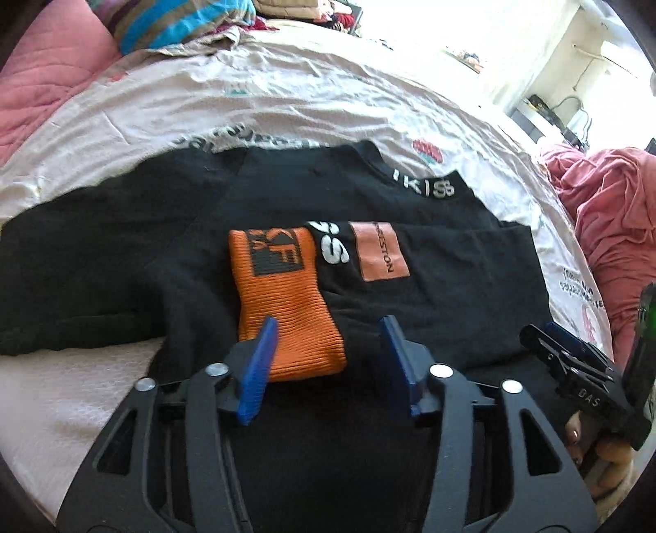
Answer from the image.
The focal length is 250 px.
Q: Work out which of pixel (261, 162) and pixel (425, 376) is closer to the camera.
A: pixel (425, 376)
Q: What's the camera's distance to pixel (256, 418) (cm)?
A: 9.7
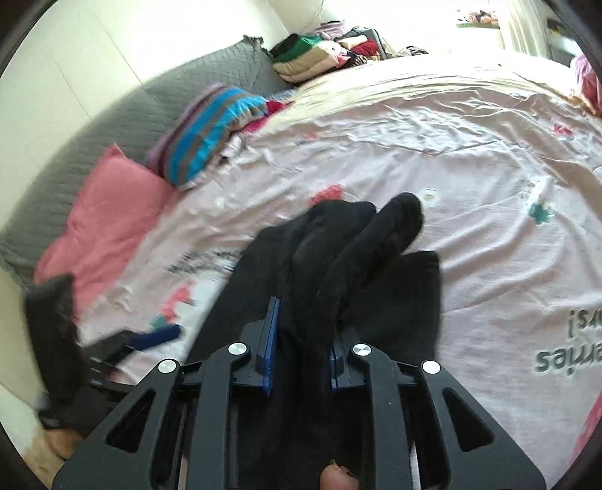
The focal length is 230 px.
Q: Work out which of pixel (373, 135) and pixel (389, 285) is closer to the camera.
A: pixel (389, 285)
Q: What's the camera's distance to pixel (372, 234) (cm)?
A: 10.8
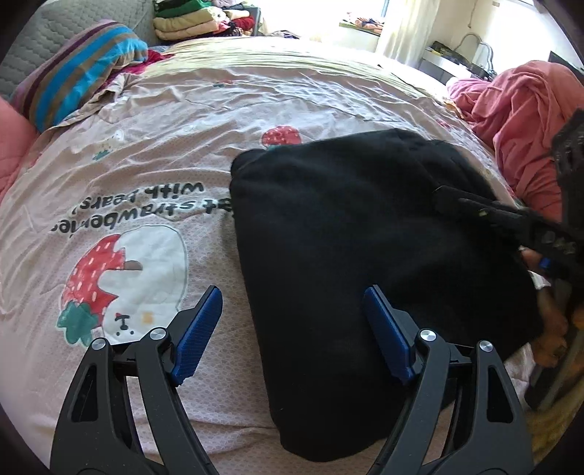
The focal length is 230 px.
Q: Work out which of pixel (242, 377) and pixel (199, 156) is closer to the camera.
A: pixel (242, 377)
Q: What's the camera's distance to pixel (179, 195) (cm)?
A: 22.1
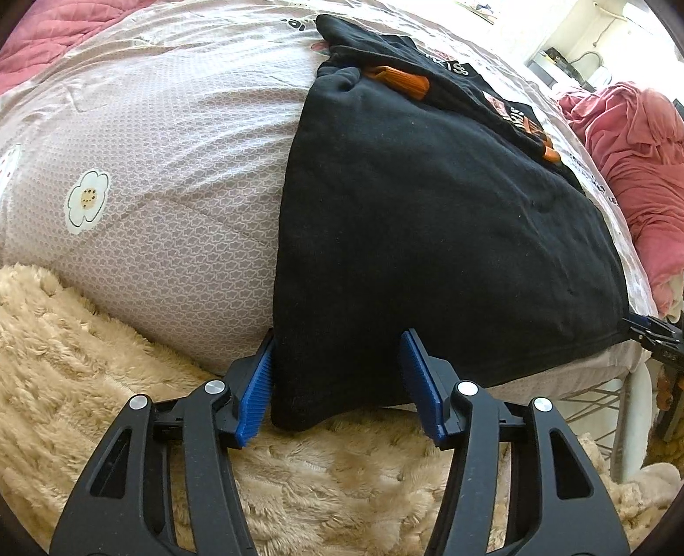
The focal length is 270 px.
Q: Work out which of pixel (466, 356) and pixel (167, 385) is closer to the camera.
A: pixel (167, 385)
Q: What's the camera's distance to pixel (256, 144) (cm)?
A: 12.2
